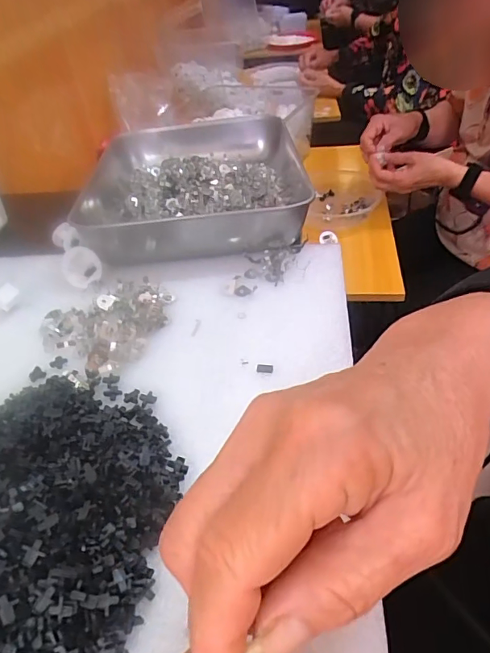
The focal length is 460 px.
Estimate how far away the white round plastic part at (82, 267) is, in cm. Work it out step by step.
Edge pixels: (81, 245), (81, 289)
Real span ≈ 3.5 cm
Span in pixels = 289 - 245 = 44 px
Distance from the camera = focal length · real span / span in pixels = 460 · 3.5 / 44 = 36.6 cm
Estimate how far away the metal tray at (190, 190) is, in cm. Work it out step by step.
Edge pixels: (67, 221), (314, 190)
Real span ≈ 24.2 cm
Span in pixels = √((314 - 67)² + (221 - 190)²) = 249 px
Distance from the camera = focal length · real span / span in pixels = 460 · 24.2 / 249 = 44.7 cm
